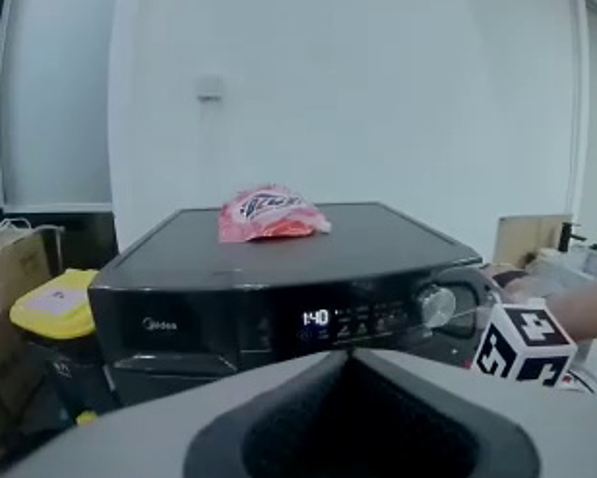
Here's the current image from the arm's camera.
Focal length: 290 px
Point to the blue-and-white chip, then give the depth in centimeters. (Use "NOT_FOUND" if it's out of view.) NOT_FOUND
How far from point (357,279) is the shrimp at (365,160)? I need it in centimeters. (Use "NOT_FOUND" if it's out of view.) NOT_FOUND
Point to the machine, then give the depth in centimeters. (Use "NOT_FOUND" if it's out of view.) (280,271), 40.2 cm
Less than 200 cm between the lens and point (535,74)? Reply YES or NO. YES.
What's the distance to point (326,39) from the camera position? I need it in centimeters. 90.6 cm.
